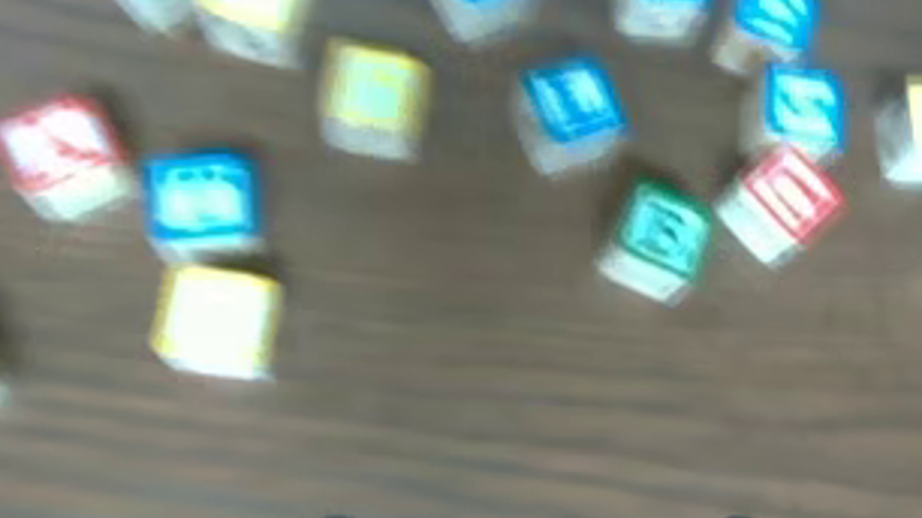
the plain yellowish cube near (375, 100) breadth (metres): 0.037
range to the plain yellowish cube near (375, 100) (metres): 0.360
